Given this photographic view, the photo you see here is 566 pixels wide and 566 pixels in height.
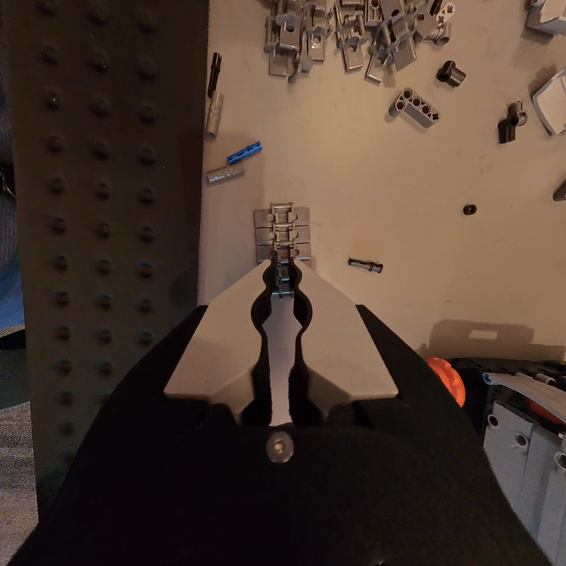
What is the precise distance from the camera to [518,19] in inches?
6.33

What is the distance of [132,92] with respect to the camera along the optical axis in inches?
5.04

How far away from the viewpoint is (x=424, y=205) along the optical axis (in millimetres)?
175

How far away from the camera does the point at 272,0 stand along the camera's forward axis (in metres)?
0.146

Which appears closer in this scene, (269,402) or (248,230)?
(248,230)

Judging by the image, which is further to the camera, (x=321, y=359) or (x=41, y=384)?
(x=41, y=384)

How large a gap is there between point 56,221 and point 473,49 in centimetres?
28.7

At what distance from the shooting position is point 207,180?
0.519 feet

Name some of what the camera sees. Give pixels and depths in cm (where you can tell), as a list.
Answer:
- dark studded panel (107,183): 13.4 cm
- blue pin (244,152): 15.3 cm
- assembled grey track strip (283,232): 16.4 cm
- orange wheel (447,383)

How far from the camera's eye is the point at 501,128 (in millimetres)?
170

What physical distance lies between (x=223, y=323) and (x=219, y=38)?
0.176m

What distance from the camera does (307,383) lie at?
7.2 centimetres

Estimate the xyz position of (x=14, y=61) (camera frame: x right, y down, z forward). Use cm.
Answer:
(-13.7, -11.3, 12.1)

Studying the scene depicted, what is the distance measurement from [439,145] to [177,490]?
227mm

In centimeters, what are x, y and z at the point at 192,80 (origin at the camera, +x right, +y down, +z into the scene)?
(-5.2, -11.6, 13.6)

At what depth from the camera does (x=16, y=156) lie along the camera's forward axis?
0.128 metres

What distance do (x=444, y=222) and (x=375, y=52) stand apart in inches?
4.82

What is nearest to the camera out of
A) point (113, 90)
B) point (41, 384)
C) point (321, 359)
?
point (321, 359)
